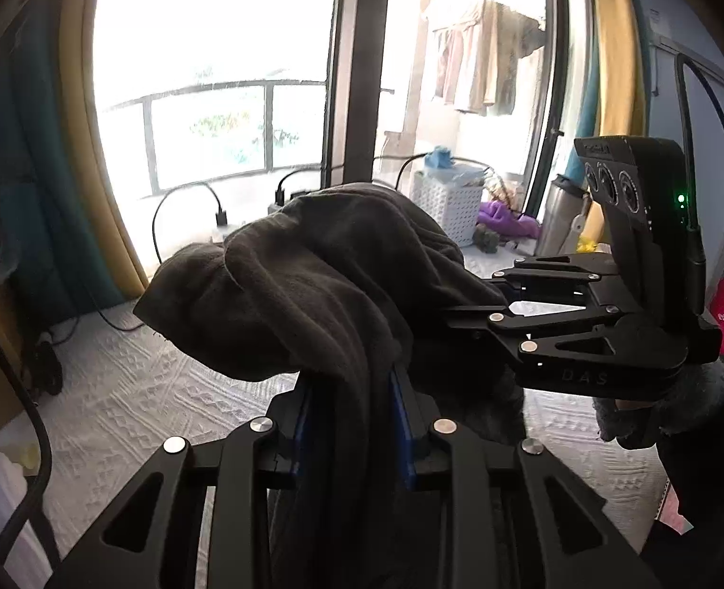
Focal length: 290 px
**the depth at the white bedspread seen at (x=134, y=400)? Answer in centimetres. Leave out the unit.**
20.4

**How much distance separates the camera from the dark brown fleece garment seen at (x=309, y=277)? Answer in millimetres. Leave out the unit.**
113

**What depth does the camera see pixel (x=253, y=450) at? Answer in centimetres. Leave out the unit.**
6.5

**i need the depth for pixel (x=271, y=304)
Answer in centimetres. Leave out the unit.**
9.7

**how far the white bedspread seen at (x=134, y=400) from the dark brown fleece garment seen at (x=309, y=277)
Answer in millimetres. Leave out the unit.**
245

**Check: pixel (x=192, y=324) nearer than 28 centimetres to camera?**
yes

